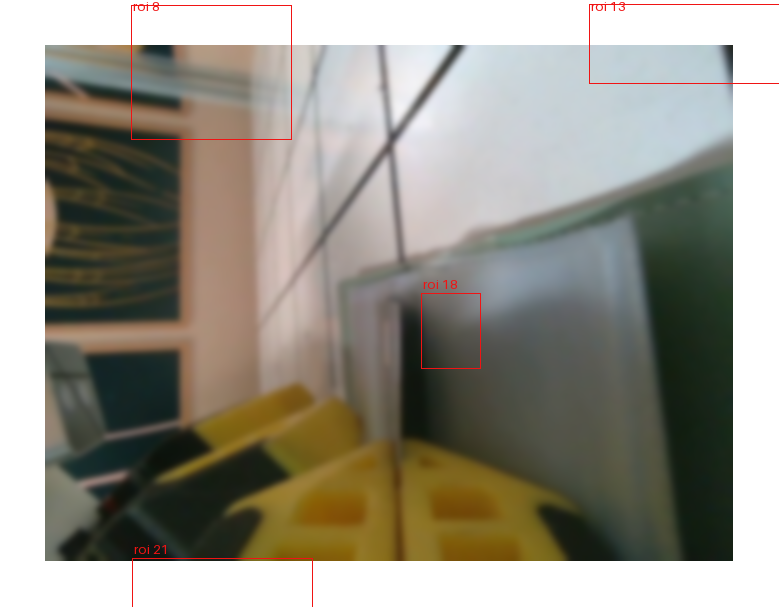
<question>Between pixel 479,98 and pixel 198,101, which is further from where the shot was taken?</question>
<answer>Pixel 198,101</answer>
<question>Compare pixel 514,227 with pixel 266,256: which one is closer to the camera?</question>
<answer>Pixel 514,227</answer>
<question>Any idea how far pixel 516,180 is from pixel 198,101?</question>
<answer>Approx. 30.8 inches</answer>
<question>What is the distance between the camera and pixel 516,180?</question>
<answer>Approx. 3.4 inches</answer>
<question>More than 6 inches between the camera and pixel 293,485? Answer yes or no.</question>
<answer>No</answer>
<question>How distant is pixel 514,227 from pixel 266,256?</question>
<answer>Approx. 17.8 inches</answer>
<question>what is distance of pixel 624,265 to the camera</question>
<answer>Approx. 2.4 inches</answer>
